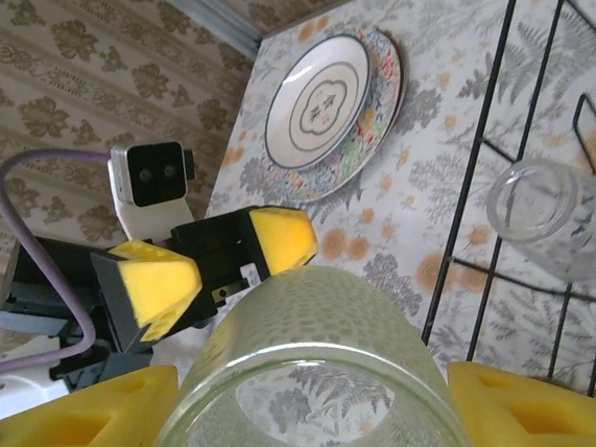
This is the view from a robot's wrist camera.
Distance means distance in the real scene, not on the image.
* **straight-line distance pixel (389, 340) to pixel (187, 233):** 0.230 m
* **pixel (293, 234) distance from pixel (3, 380):** 0.258 m
* **deeper object, pixel (389, 340) vs pixel (187, 233):** pixel (187, 233)
* **farthest of pixel (3, 380) and pixel (96, 205):** pixel (96, 205)
